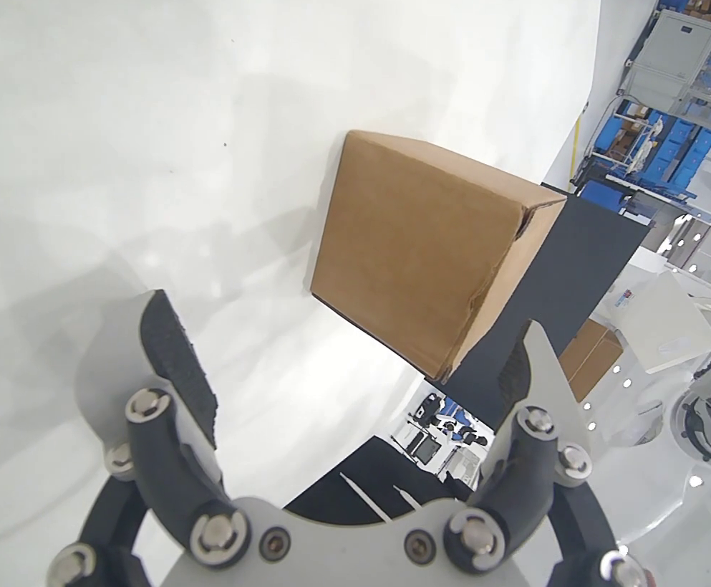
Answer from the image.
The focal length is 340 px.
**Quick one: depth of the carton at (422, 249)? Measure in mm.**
142 millimeters

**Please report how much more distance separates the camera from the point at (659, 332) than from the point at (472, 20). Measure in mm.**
784 millimeters

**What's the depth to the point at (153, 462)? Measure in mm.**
63 millimeters

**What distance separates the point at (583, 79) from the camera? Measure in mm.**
411 millimeters

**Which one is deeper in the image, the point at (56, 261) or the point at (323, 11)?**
the point at (323, 11)

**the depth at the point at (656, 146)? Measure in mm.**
5709 millimeters

